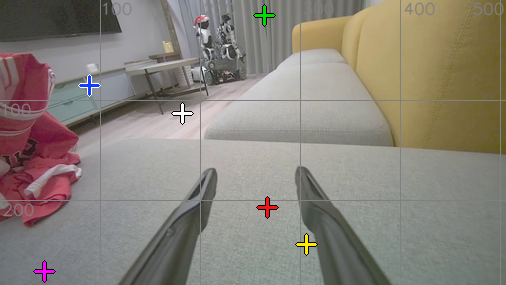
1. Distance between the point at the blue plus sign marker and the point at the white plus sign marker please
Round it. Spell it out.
Ninety-four centimetres
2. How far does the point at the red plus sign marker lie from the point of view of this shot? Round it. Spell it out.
Twenty-three centimetres
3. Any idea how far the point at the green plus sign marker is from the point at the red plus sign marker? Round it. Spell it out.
Three hundred seventy-six centimetres
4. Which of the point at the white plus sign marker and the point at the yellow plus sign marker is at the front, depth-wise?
The point at the yellow plus sign marker
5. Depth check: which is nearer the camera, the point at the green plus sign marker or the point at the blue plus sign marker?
The point at the blue plus sign marker
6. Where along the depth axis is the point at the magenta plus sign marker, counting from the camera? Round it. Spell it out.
Twenty centimetres
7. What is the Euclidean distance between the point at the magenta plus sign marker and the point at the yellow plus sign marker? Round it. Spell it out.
Twenty-nine centimetres
